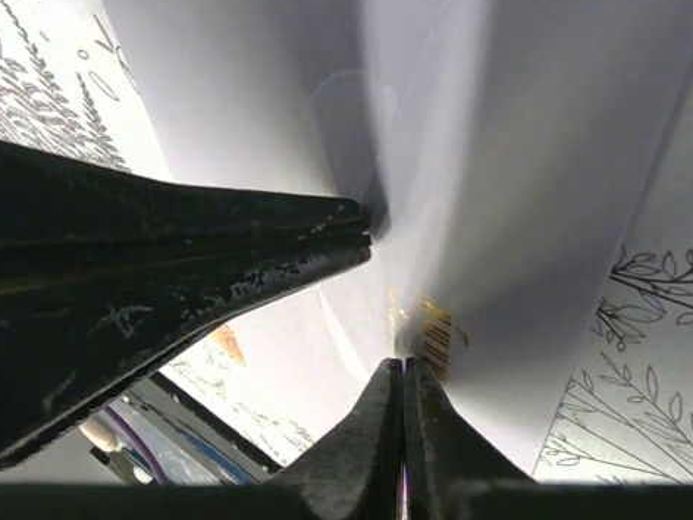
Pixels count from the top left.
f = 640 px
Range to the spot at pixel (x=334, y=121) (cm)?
11.1
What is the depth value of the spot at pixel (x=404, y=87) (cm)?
9.5
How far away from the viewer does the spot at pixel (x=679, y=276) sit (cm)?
8.3
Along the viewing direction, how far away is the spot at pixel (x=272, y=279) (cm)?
9.9
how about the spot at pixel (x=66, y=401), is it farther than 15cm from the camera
no
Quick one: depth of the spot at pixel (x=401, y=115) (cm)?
9.9
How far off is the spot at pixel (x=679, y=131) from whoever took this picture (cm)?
7.0
